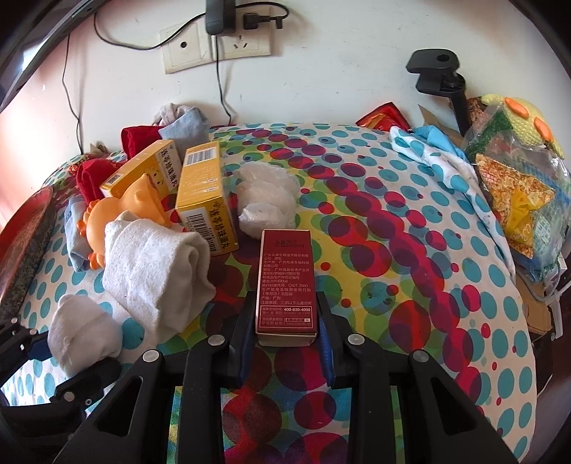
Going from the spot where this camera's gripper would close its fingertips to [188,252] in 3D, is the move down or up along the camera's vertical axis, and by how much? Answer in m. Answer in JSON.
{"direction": "up", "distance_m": 0.032}

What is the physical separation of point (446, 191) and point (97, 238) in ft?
1.133

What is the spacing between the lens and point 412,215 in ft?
0.578

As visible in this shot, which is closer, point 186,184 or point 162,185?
point 186,184

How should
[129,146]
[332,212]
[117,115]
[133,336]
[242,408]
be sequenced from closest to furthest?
[242,408] → [133,336] → [332,212] → [129,146] → [117,115]

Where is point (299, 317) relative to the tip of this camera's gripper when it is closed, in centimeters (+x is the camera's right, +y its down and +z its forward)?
(0.5, -0.3, -3.6)

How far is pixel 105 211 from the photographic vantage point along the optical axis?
124 millimetres

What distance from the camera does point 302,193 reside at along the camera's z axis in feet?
0.646

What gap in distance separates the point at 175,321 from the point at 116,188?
13.0 centimetres

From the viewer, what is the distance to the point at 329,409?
0.088 m

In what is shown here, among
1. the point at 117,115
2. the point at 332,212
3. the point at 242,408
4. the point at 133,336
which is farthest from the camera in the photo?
the point at 117,115

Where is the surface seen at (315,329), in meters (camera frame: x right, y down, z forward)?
(0.014, 0.038, 0.091)

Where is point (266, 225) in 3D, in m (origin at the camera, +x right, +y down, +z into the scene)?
(-0.012, -0.011, 0.136)

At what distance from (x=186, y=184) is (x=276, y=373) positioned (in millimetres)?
127

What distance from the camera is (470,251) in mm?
147

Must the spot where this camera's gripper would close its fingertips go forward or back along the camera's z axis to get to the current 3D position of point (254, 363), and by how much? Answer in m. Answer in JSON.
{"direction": "back", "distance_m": 0.022}

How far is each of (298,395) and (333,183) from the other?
18.1 cm

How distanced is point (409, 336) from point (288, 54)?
0.354 meters

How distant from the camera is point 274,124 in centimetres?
30.4

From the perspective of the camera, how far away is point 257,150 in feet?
0.840

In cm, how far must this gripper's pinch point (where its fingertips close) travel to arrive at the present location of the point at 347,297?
3.8

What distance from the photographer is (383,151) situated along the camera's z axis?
25.5 cm

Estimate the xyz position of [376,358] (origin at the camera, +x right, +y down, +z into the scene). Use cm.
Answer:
(3.2, 4.0, 6.4)

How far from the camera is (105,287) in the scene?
9.6cm

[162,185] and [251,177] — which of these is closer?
[251,177]

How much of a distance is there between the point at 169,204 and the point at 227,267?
0.348 ft

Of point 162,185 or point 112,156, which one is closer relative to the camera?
point 162,185
